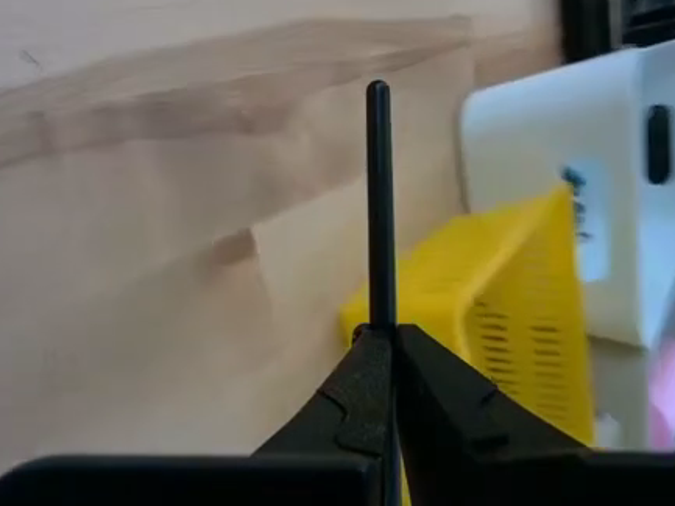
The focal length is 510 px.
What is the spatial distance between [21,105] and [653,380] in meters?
0.340

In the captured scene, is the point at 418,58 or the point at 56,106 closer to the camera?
the point at 56,106

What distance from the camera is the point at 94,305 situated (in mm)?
121

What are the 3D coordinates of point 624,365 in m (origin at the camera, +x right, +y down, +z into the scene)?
(0.141, 0.055, 0.245)

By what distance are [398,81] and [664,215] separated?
0.261m

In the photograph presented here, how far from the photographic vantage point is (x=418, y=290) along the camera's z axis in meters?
0.170

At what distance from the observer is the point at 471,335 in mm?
268

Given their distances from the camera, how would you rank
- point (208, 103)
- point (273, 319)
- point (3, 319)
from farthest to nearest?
point (273, 319)
point (208, 103)
point (3, 319)

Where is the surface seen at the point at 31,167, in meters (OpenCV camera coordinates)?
(-0.067, -0.019, 0.110)

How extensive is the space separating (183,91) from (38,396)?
8.4cm

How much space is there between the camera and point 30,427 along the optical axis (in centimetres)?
11.1

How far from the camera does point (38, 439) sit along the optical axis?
113 mm

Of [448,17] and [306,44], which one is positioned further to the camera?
[448,17]

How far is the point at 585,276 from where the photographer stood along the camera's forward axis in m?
0.228

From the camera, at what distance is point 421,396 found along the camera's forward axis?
0.076m

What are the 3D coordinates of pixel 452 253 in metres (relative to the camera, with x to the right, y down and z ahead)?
(0.044, 0.000, 0.194)

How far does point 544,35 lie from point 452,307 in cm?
27.5

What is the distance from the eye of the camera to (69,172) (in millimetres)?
116

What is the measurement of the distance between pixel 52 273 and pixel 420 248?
148 mm

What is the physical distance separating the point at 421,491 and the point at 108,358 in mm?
84

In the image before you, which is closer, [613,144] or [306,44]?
[306,44]

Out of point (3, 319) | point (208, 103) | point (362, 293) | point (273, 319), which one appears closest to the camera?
point (3, 319)

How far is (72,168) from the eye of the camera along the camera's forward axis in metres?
0.116
